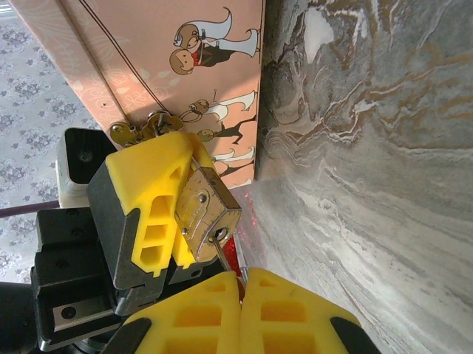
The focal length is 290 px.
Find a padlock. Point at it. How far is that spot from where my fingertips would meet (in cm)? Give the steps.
Where the fingertips would meet: at (240, 286), depth ≈ 9.3 cm
Padlock: at (211, 210), depth ≈ 11.2 cm
Forward = object depth - fingertip depth = 11.2 - 9.3 = 1.9 cm
Right of the fingertips ≈ -1.1 cm
Down from the fingertips ≈ -2.3 cm
Total distance = sqrt(forward^2 + right^2 + down^2) = sqrt(1.9^2 + (-1.1)^2 + (-2.3)^2) = 3.2 cm
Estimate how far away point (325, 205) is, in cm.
13.3
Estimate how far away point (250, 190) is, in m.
0.293
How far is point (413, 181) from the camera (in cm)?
7.6
